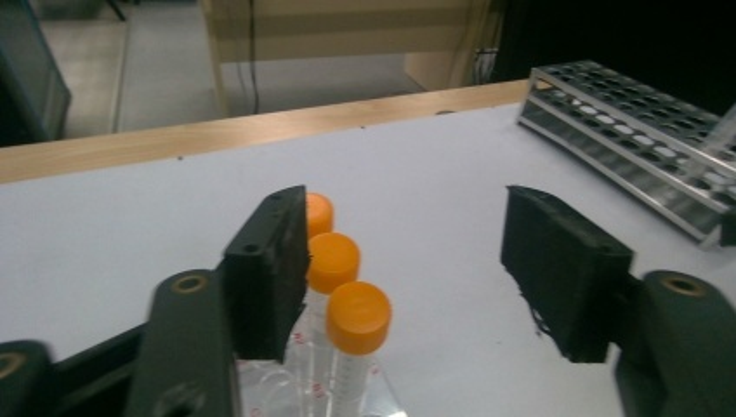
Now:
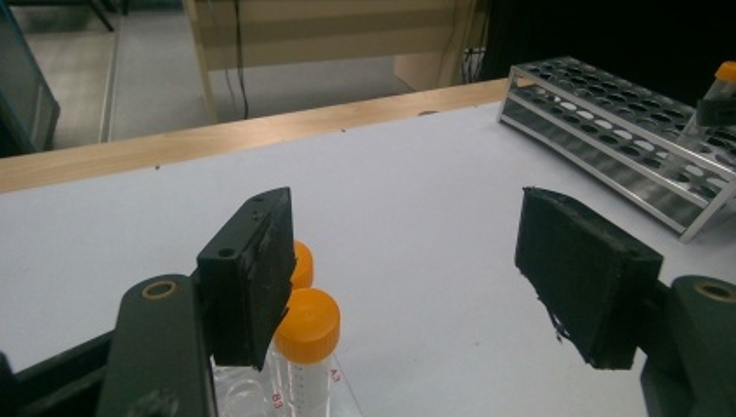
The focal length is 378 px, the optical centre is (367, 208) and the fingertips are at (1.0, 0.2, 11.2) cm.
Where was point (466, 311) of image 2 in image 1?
[487, 310]
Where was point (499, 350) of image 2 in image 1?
[520, 349]
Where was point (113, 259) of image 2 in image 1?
[139, 249]
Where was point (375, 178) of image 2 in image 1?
[395, 175]
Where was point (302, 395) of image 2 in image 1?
[345, 385]
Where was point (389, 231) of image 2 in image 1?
[410, 229]
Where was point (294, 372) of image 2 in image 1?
[341, 363]
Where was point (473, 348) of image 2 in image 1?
[495, 346]
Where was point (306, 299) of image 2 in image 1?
[358, 292]
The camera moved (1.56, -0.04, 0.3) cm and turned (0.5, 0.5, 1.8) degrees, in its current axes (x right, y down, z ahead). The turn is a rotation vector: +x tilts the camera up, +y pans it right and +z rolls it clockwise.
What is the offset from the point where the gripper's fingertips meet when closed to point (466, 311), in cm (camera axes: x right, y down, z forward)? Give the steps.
Match in image 1: (487, 310)
Lens distortion: small
Corrected for the turn = (487, 310) rotated by (-0.5, -0.5, -1.8) degrees = (487, 309)
Disparity in x = 487 - 466 = 21 px
Pixels from centre = 487 - 367 = 120 px
Depth = (focal length · move right - pixels from centre · move ahead) / disparity = (378 · 1.56 - 120 · 0.3) / 21 = (589.68 - 36) / 21 = 553.68 / 21 = 26.4 cm
Right of the camera = (x - centre x) · depth / focal length = (466 - 367) · 26.4 / 378 = 6.9 cm
Down from the camera = (y - centre y) · depth / focal length = (311 - 208) · 26.4 / 378 = 7.2 cm
From the fingertips = (right, down, depth) - fingertips = (6.9, 7.2, 26.4) - (1.0, 0.2, 11.2) = (5.9, 7.0, 15.2) cm
Is that point where the fingertips would close? no
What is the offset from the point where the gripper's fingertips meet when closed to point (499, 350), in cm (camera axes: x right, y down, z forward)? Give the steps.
Match in image 1: (520, 349)
Lens distortion: small
Corrected for the turn = (520, 349) rotated by (-0.5, -0.5, -1.8) degrees = (521, 347)
Disparity in x = 521 - 499 = 22 px
Pixels from centre = 521 - 367 = 154 px
Depth = (focal length · move right - pixels from centre · move ahead) / disparity = (378 · 1.56 - 154 · 0.3) / 22 = (589.68 - 46.2) / 22 = 543.48 / 22 = 24.7 cm
Right of the camera = (x - centre x) · depth / focal length = (499 - 367) · 24.7 / 378 = 8.6 cm
Down from the camera = (y - centre y) · depth / focal length = (350 - 208) · 24.7 / 378 = 9.3 cm
From the fingertips = (right, down, depth) - fingertips = (8.6, 9.3, 24.7) - (1.0, 0.2, 11.2) = (7.6, 9.1, 13.5) cm
Is that point where the fingertips would close? no
